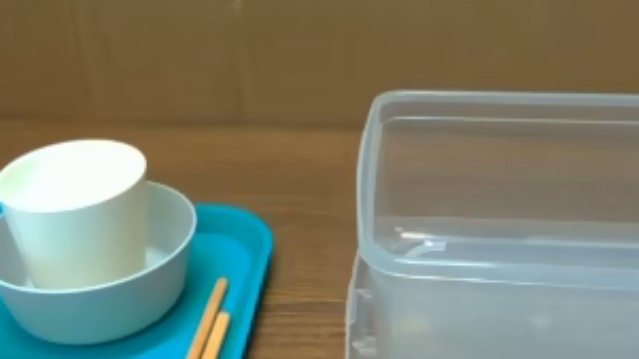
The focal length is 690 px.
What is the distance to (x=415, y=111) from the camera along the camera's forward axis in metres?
0.419

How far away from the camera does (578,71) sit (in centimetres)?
58.4

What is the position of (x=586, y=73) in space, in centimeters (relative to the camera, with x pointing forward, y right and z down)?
(58.4, 22.8, -9.1)

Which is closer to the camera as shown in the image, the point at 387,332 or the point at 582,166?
the point at 387,332

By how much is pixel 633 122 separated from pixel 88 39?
0.466 meters

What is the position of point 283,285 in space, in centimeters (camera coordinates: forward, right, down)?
(42.7, -2.2, 6.5)

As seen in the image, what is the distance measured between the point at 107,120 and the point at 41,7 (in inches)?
4.67

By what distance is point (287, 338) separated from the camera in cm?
38.3

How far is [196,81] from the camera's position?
0.635 metres

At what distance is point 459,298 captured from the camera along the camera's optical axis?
0.268m

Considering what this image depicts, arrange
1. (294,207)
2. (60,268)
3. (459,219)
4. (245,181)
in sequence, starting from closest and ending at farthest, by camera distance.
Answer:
(60,268)
(459,219)
(294,207)
(245,181)

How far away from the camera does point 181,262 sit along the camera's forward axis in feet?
1.263

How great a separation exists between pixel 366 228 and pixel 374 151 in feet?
0.234

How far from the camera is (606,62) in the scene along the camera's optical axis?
22.69 inches

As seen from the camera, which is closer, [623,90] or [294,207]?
[294,207]

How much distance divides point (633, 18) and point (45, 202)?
1.538 feet

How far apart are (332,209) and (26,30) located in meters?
0.345

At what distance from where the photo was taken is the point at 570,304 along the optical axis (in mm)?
267

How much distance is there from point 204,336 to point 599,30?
15.99 inches

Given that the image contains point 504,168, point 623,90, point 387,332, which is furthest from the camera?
point 623,90

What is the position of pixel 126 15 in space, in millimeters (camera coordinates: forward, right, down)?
(612, -173, -147)

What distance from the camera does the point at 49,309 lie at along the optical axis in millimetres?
349

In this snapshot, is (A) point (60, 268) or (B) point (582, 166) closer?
(A) point (60, 268)
